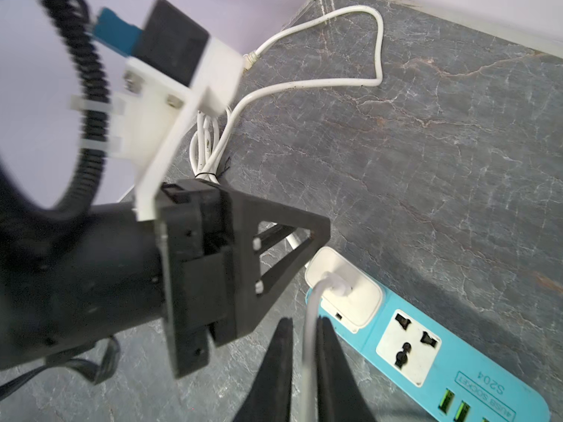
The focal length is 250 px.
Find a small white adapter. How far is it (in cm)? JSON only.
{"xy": [353, 308], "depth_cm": 18.4}
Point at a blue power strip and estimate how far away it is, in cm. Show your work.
Position in the image: (478, 392)
Endpoints: (411, 397), (454, 335)
Apparent size = sqrt((454 - 411)**2 + (397 - 335)**2) = 75 px
Actual size ~ 4.9 cm
Depth = focal length * actual size / apparent size = 250 * 4.9 / 75 = 16.3 cm
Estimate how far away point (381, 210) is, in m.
0.242
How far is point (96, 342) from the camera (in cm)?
9.3
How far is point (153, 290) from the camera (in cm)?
10.0
